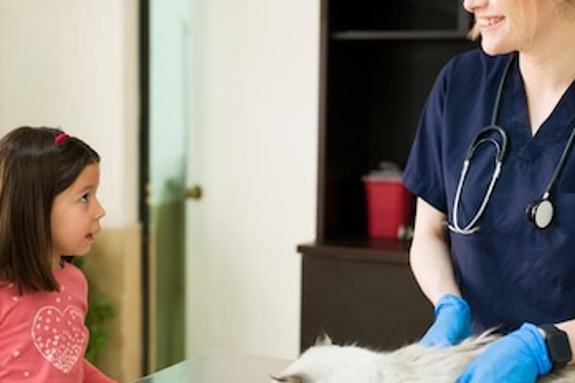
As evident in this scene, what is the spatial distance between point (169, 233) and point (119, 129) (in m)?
0.41

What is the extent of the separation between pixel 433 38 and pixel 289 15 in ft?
1.98

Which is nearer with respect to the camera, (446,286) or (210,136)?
(446,286)

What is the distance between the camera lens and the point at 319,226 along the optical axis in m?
2.81

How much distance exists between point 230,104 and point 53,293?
1797 millimetres

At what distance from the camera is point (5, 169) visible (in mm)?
1606

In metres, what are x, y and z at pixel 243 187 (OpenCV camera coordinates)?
(-0.15, -0.01, 3.37)

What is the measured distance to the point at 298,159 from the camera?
10.7ft

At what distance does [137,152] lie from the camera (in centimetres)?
350

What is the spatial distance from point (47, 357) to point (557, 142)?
858 mm

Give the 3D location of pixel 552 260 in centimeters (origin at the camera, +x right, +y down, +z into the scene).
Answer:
(39, 10, 147)

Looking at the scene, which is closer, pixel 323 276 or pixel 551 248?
pixel 551 248

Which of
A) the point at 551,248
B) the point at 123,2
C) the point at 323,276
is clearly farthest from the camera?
the point at 123,2

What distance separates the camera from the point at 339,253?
8.74ft

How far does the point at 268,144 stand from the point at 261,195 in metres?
0.17

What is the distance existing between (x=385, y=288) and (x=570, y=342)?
4.56ft

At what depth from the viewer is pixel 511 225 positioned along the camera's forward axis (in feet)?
4.90

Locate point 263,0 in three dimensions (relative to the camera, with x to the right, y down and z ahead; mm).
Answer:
(-78, -620, 3268)

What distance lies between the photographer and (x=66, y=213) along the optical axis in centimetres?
163

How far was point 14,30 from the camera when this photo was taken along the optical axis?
3.59 m

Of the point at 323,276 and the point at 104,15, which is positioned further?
the point at 104,15

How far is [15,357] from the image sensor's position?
158cm

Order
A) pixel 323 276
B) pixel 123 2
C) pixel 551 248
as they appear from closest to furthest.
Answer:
pixel 551 248, pixel 323 276, pixel 123 2
